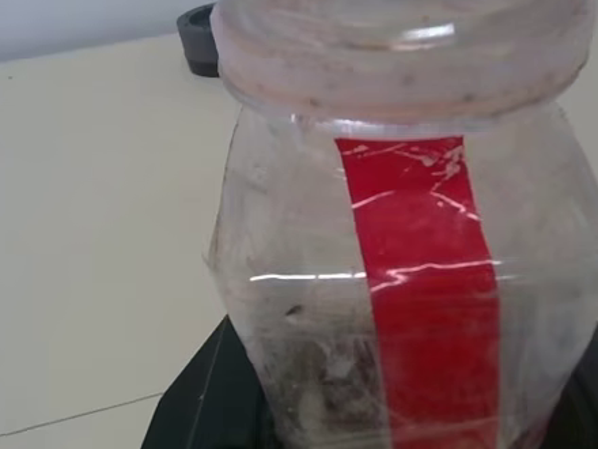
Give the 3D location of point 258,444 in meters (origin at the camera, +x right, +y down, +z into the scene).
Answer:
(-0.004, 0.024, 0.060)

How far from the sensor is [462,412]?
5.9 centimetres

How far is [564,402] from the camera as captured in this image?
6.0 centimetres

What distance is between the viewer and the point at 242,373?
0.07 meters

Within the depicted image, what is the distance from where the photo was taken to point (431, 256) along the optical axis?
5.9 centimetres

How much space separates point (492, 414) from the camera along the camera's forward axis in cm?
5.9

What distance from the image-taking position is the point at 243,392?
0.06 metres

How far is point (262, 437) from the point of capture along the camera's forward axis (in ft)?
0.20

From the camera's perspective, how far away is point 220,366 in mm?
67

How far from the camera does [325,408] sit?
6.2cm
